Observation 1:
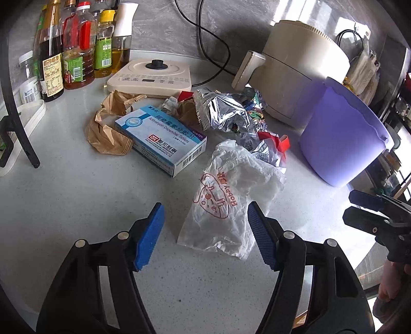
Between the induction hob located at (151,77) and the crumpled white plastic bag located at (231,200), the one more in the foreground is the crumpled white plastic bag.
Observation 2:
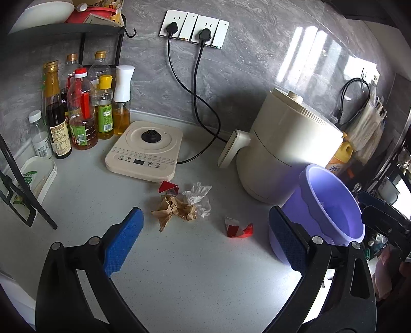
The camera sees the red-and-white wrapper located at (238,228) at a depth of 299 mm.
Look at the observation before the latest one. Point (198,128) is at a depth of 212 mm.
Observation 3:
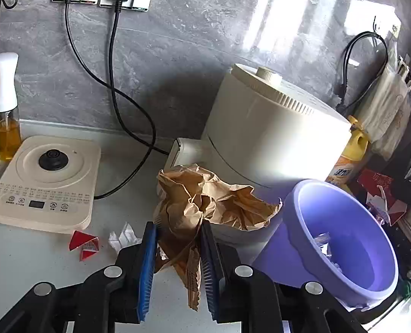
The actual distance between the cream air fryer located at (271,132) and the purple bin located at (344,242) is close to 227 mm.
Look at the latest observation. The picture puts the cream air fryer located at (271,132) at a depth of 274 mm.
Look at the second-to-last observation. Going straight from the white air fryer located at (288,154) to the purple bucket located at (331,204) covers 188 mm.
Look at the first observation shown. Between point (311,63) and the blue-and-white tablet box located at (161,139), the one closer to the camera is the blue-and-white tablet box located at (161,139).
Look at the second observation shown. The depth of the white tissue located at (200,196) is 330 mm.
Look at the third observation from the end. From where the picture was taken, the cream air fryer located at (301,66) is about 234 mm away.
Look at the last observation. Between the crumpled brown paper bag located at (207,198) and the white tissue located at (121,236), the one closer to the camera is the crumpled brown paper bag.
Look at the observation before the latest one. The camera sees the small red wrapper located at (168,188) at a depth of 306 mm.
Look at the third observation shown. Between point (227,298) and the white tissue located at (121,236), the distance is 264 mm.
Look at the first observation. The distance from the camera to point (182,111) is 222 mm.
